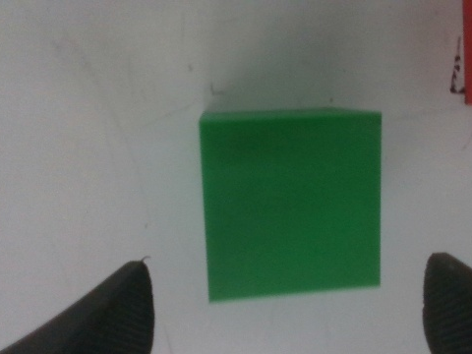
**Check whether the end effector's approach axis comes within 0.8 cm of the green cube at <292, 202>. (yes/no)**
No.

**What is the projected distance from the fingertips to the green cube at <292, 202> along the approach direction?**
Around 0.8 in.

